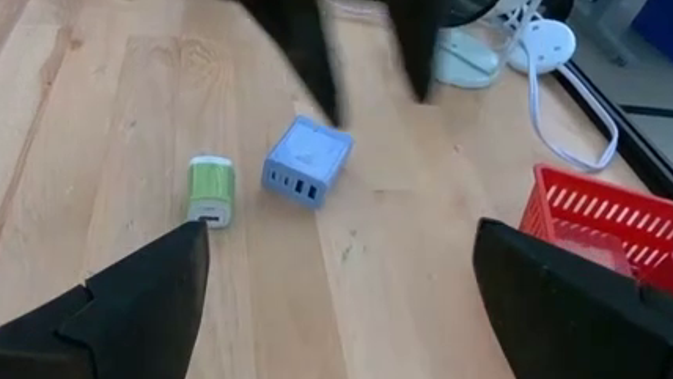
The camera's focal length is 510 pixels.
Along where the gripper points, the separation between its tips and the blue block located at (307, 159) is 0.212 meters.
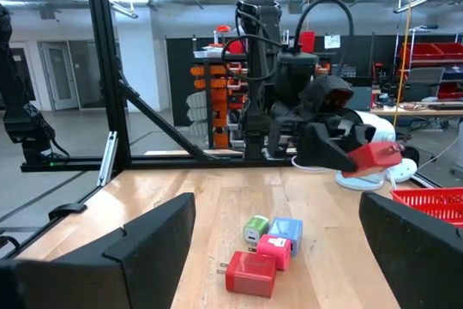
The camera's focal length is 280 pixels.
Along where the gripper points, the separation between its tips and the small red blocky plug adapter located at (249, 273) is 0.151 meters.
